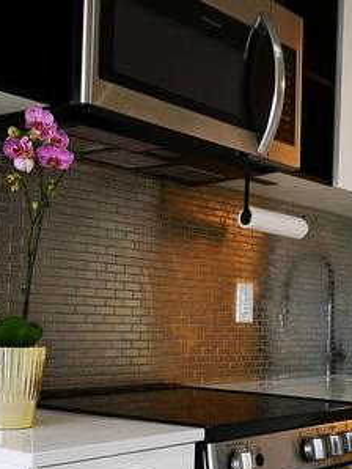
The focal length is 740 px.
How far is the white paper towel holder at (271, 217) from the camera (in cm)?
222.3
